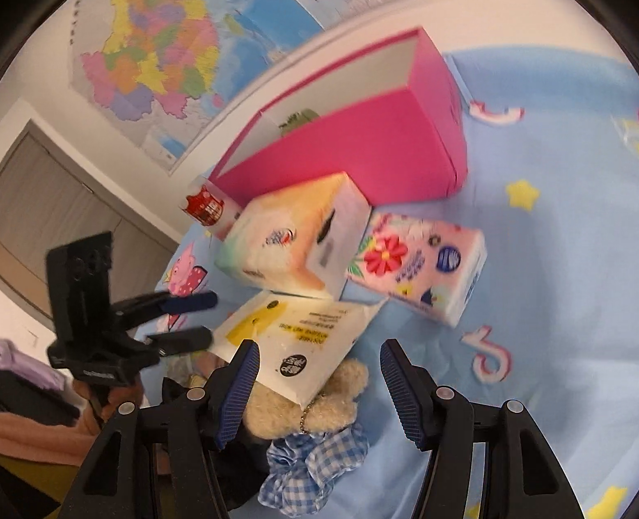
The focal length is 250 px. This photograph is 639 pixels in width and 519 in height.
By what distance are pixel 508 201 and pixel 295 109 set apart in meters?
0.32

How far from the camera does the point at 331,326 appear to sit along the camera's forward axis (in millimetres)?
150

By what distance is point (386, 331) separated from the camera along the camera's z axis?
0.15 meters

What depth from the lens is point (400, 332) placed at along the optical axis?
141 mm

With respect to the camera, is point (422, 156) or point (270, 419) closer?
point (270, 419)

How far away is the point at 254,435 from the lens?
12.1 centimetres

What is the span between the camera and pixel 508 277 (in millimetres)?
115

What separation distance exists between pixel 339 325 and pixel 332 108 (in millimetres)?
303

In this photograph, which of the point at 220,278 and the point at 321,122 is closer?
the point at 321,122

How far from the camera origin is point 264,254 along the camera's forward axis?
0.587ft

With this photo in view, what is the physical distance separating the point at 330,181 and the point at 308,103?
21.4 centimetres

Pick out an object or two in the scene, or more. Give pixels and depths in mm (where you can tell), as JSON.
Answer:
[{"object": "scrunchie", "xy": [315, 467], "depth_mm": 93}, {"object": "bedsheet", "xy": [565, 278]}, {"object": "pink box", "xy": [360, 151], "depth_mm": 161}, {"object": "plush toy", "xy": [298, 116], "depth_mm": 261}, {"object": "fuzzy toy", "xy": [314, 407], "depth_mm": 112}, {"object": "small packet", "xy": [204, 204], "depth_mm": 234}]

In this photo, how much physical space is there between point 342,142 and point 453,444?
0.17 meters

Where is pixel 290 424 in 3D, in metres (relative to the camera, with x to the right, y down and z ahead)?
(-0.016, 0.088, 0.114)

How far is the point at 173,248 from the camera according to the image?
4.678 feet

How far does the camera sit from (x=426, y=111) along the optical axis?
0.376ft

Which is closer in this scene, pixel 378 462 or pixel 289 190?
pixel 378 462

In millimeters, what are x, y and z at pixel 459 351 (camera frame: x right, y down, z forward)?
(74, 48, 113)
